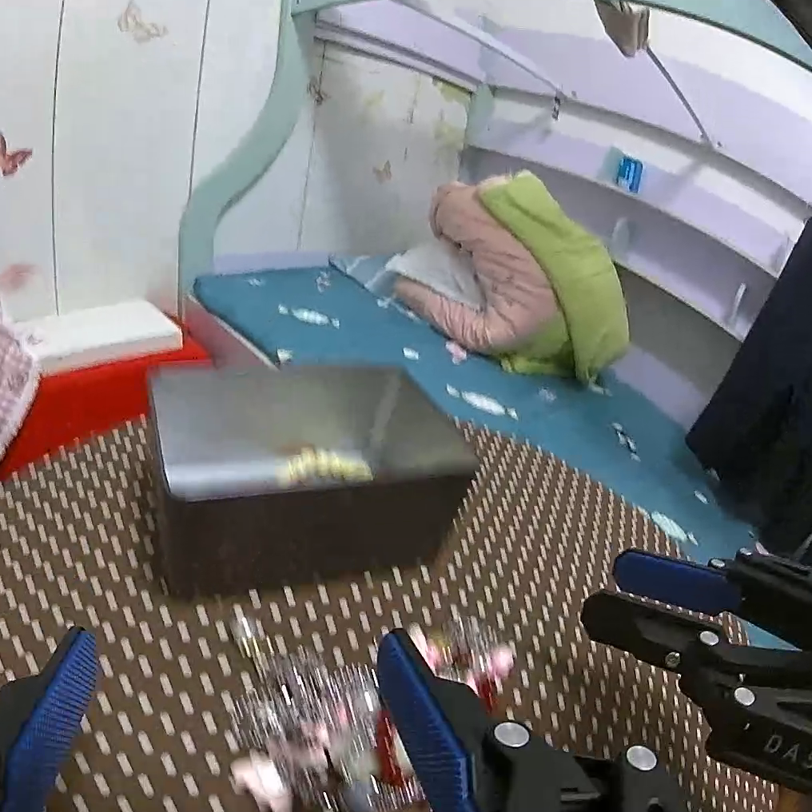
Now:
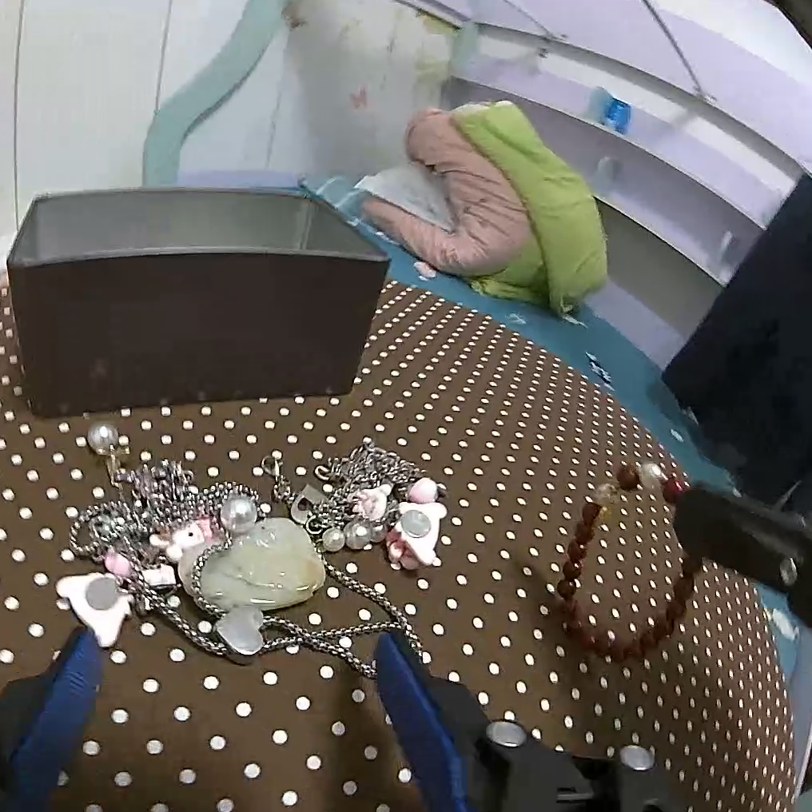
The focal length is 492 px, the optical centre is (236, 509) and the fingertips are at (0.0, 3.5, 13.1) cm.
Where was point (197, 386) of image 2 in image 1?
[312, 567]
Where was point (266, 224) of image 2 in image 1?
[355, 406]
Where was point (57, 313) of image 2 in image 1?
[199, 530]
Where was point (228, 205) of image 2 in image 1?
[320, 389]
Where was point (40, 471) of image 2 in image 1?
[191, 662]
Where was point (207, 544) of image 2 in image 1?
[348, 733]
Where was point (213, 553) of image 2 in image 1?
[356, 742]
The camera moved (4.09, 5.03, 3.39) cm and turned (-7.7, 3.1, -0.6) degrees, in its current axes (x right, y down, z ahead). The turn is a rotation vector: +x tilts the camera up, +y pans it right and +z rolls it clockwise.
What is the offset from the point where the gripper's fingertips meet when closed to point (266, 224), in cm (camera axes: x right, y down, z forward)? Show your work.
Match in image 1: (355, 406)
Lens distortion: too large to triangulate
Estimated depth ≈ 23.0 cm
Right of the camera ≈ 1.6 cm
Down from the camera ≈ -15.1 cm
Offset = (right, down, depth) − fingertips = (1.6, -15.1, 23.0) − (0.0, 3.5, 13.1) = (1.6, -18.6, 9.9) cm
Between the fingers? no
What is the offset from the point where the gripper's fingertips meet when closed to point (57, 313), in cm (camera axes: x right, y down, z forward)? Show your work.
Match in image 1: (199, 530)
Lens distortion: too large to triangulate
Estimated depth ≈ 15.2 cm
Right of the camera ≈ -6.2 cm
Down from the camera ≈ -6.7 cm
Offset = (right, down, depth) − fingertips = (-6.2, -6.7, 15.2) − (0.0, 3.5, 13.1) = (-6.2, -10.2, 2.1) cm
Between the fingers? no
